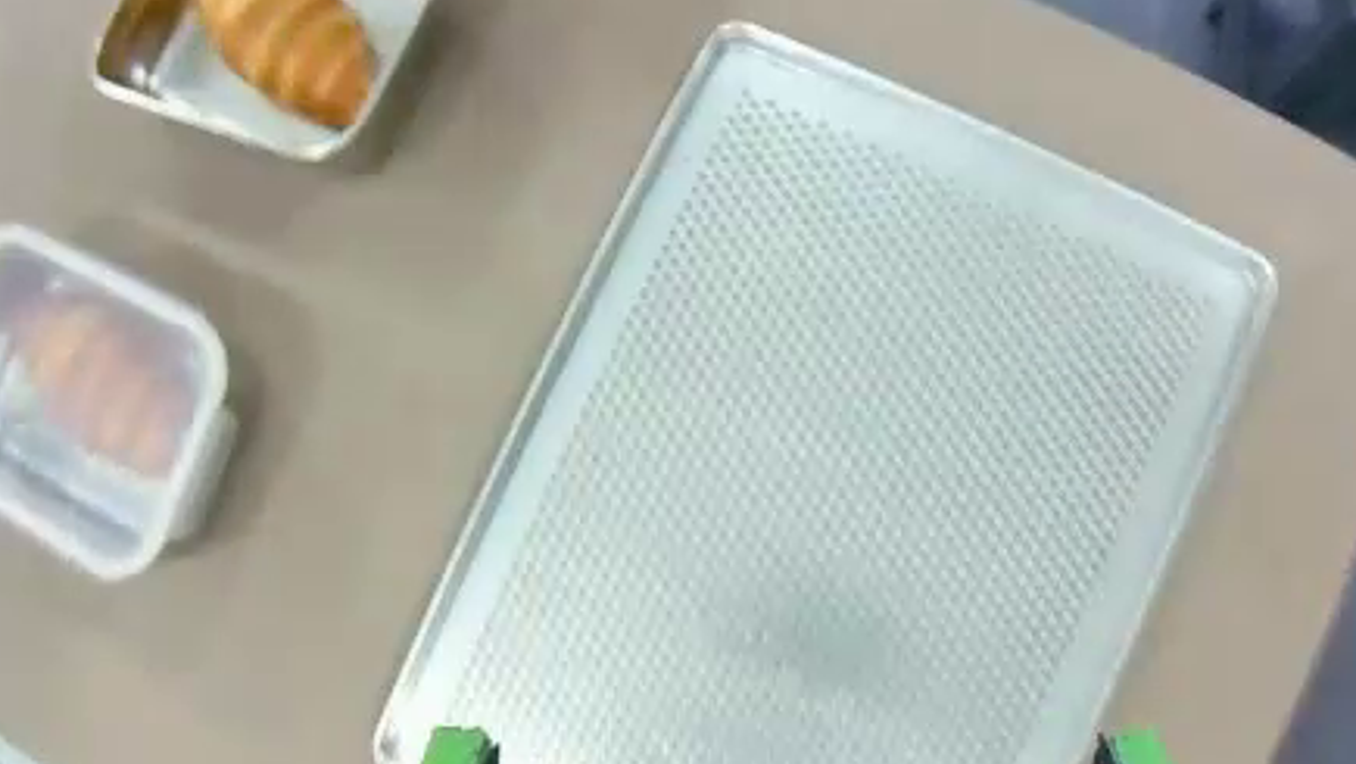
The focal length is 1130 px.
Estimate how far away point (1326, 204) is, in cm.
53.9
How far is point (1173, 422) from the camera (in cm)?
52.6
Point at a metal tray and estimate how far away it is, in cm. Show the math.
Pixel: (830, 516)
Endpoints: (533, 384), (1127, 654)
Size in the image = √((1127 - 533)² + (654 - 384)²) = 652 px
Real size ≈ 30.9 cm
Depth = focal length · real size / size in the image = 1130 · 30.9 / 652 = 53.6 cm
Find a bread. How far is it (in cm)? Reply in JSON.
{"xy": [275, 17], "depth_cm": 50.2}
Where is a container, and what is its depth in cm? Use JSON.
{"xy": [67, 400], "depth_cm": 48.7}
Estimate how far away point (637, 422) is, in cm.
52.7
